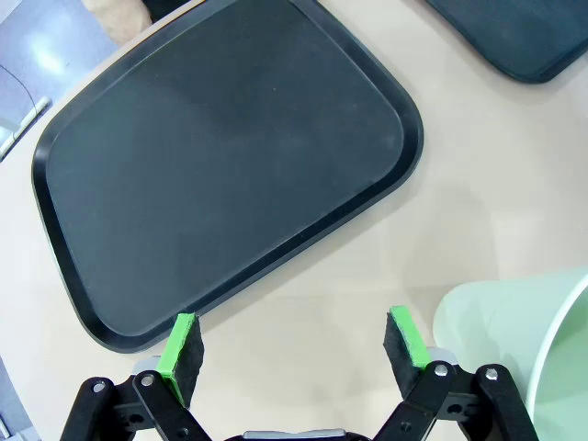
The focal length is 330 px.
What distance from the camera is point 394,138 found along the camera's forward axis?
257mm

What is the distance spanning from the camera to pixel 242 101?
10.80 inches

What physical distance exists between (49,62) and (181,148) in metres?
1.984

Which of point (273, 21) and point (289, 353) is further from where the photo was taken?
point (273, 21)

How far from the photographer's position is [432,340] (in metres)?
0.237

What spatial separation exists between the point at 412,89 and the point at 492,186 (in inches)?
4.28

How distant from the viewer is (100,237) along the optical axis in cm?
27.4

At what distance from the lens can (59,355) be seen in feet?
0.880

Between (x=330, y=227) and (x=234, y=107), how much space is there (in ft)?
0.438

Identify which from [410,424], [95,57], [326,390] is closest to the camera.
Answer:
[410,424]

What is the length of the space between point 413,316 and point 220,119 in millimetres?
228

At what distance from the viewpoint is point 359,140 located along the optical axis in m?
0.260

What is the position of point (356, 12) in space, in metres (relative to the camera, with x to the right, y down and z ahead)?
(0.063, -0.213, 0.279)

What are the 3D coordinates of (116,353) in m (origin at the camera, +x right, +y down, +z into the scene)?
(-0.163, 0.117, 0.262)

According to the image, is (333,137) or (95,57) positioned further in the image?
(95,57)

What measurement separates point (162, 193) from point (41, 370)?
9.93 inches

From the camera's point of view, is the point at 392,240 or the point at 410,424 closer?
the point at 410,424

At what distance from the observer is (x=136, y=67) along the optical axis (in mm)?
293

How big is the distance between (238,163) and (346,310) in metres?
0.145

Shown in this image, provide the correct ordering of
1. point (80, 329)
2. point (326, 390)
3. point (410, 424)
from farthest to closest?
1. point (80, 329)
2. point (326, 390)
3. point (410, 424)

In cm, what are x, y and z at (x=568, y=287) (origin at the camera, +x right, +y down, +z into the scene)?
(10.2, 2.2, 9.2)

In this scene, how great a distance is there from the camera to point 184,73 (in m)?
0.285

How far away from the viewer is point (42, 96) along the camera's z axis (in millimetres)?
1389
